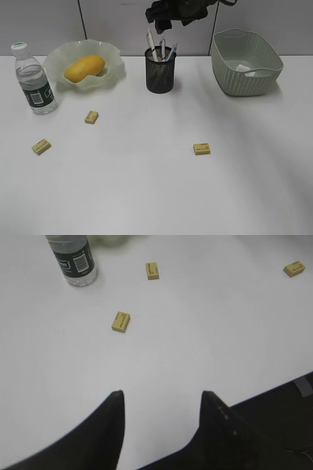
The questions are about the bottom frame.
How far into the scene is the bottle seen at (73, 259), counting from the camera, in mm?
386 mm

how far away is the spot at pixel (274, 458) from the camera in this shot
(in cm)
6.6 cm

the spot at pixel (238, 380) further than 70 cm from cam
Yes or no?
no

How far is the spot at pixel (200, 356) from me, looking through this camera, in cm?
38.0 cm

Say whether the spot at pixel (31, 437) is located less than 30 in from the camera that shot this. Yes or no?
yes

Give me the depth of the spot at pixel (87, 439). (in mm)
77 mm

